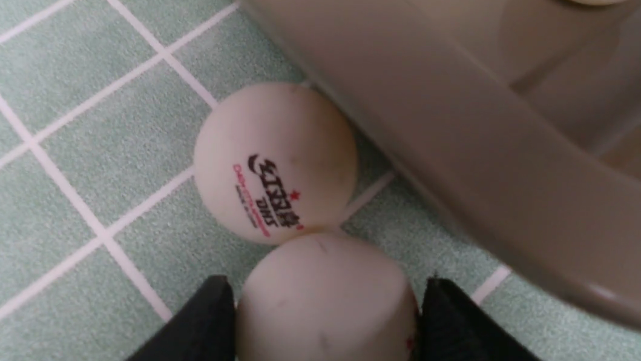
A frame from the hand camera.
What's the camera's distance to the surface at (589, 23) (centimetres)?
17.6 centimeters

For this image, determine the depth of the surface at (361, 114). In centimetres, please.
6.7 centimeters

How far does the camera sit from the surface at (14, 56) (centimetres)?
17.4 centimeters

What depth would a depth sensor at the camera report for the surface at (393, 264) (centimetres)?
11.4 centimeters

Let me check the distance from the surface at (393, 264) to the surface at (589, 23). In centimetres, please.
11.5 centimeters

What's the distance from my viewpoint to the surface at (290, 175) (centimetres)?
11.6 centimeters

